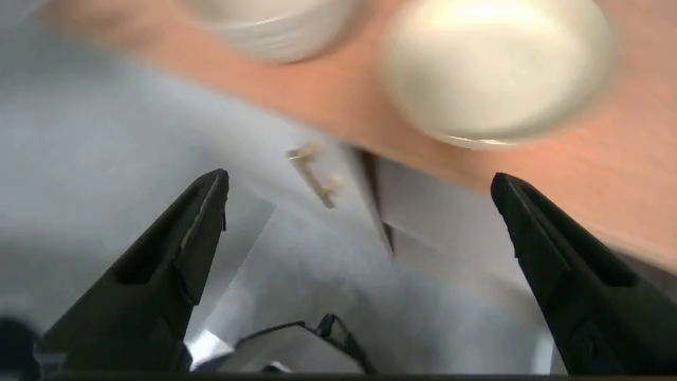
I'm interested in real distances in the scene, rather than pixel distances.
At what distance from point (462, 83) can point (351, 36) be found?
10.5 cm

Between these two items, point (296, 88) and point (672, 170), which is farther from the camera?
point (296, 88)

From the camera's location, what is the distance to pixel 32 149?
0.471 m

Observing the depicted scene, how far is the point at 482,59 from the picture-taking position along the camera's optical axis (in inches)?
9.80

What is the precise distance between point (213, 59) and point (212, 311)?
3.037ft

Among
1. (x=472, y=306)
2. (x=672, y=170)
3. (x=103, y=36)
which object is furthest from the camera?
(x=472, y=306)

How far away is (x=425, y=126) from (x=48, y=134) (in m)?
0.523

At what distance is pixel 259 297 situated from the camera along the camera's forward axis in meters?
1.024

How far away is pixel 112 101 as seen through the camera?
51.8 centimetres

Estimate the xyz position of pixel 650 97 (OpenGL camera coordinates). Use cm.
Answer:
(20.1, 5.9, -21.8)

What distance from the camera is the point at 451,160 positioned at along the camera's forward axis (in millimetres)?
225

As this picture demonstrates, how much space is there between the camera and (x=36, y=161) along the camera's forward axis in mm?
482

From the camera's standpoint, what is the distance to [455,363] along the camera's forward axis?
2.752ft

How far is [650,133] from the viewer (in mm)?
207

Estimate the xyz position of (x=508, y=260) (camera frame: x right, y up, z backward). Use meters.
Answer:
(0.248, -0.103, -0.495)

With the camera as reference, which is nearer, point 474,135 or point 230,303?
point 474,135

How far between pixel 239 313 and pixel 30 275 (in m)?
0.559

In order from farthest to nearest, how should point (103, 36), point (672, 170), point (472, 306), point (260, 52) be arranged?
point (472, 306), point (103, 36), point (260, 52), point (672, 170)

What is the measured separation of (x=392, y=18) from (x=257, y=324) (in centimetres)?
92.8

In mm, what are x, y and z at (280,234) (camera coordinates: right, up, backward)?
(-171, -138, -1065)

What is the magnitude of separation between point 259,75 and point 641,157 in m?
0.274

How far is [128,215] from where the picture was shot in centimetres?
65.1

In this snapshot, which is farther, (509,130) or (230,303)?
(230,303)
